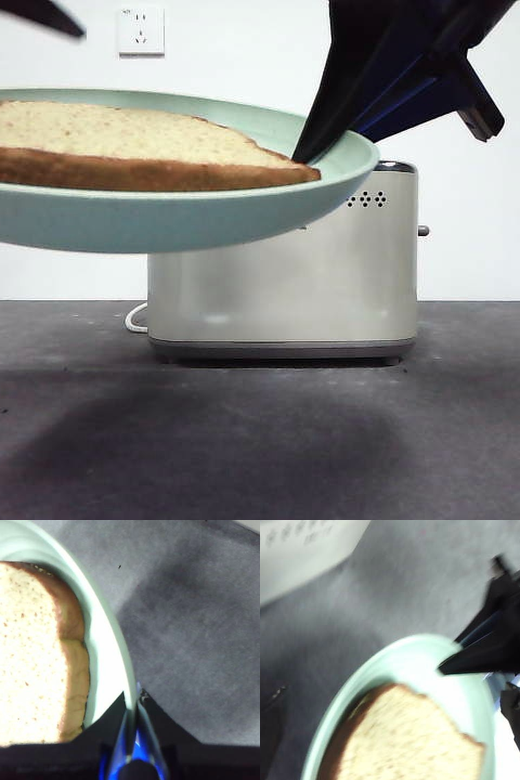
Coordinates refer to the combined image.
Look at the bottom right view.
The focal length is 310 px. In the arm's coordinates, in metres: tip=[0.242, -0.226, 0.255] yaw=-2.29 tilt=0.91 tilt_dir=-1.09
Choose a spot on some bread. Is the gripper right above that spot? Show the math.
Bread: pixel (407, 754)
Going straight down, the gripper lands at: (355, 719)
Gap right in the picture ≈ 0.035 m
Gap up in the picture ≈ -0.017 m
Picture right, in the arm's axes = (cos(yaw), sin(yaw)) = (cos(-2.29), sin(-2.29)) = (-0.659, -0.752)
Picture up, in the arm's axes = (-sin(yaw), cos(yaw)) = (0.752, -0.659)
Move = gap right · picture right + gap up · picture up = 0.035 · (-0.659, -0.752) + (-0.017) · (0.752, -0.659) = (-0.036, -0.015) m
Goal = tip + move = (0.242, -0.226) + (-0.036, -0.015) = (0.206, -0.241) m
Length of the move = √((-0.036)² + (-0.015)²) = 0.039 m
Lined up (within 0.02 m)? 0.039 ≥ 0.02, so no
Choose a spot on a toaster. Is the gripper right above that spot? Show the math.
Toaster: pixel (263, 562)
Going straight down, the gripper lands at: (355, 719)
Gap right in the picture ≈ -0.069 m
Gap up in the picture ≈ 0.140 m
Picture right, in the arm's axes = (cos(yaw), sin(yaw)) = (cos(-2.29), sin(-2.29)) = (-0.659, -0.752)
Picture up, in the arm's axes = (-sin(yaw), cos(yaw)) = (0.752, -0.659)
Move = gap right · picture right + gap up · picture up = -0.069 · (-0.659, -0.752) + 0.140 · (0.752, -0.659) = (0.151, -0.040) m
Goal = tip + move = (0.242, -0.226) + (0.151, -0.040) = (0.393, -0.266) m
Length of the move = √(0.151² + (-0.040)²) = 0.156 m
Lined up (within 0.02 m)? 0.156 ≥ 0.02, so no
